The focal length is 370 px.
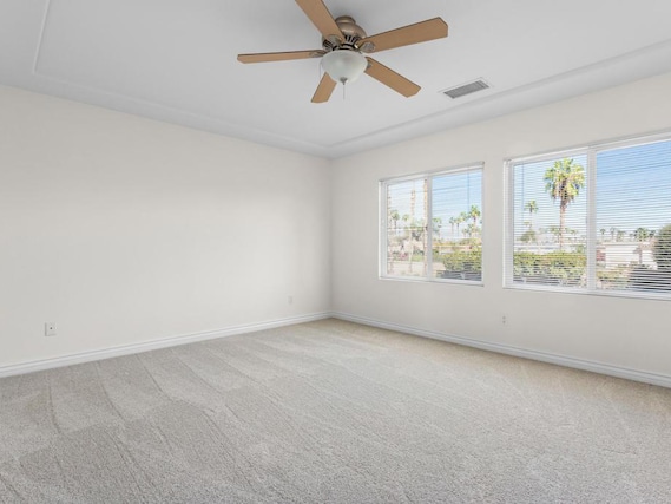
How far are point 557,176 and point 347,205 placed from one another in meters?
3.00

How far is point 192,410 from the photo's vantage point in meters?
2.72

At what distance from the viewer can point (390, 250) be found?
5.39 m

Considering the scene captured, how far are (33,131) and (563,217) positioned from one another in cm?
525

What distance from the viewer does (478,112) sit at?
3.92m

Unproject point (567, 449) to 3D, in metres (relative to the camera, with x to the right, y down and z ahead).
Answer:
(1.37, 1.16, 2.10)

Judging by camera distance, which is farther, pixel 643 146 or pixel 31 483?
pixel 643 146

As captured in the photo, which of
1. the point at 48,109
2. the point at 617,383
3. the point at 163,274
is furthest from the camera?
the point at 163,274

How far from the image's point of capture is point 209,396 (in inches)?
117

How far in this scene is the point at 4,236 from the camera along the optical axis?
348 centimetres

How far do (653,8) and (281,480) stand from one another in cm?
352

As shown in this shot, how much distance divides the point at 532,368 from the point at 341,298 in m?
3.08

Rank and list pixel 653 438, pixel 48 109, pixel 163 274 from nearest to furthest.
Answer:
pixel 653 438 < pixel 48 109 < pixel 163 274

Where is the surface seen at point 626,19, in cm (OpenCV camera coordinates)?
(191, -152, 233)

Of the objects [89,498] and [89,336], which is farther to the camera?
[89,336]

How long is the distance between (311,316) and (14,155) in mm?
3945

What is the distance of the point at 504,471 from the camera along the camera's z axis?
1917 millimetres

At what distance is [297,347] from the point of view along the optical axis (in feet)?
14.2

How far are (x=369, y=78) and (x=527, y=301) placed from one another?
2757mm

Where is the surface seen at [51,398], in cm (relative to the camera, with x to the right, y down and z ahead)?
(-220, 114, 297)

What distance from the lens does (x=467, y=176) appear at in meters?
4.44

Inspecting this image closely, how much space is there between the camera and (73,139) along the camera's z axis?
383 centimetres
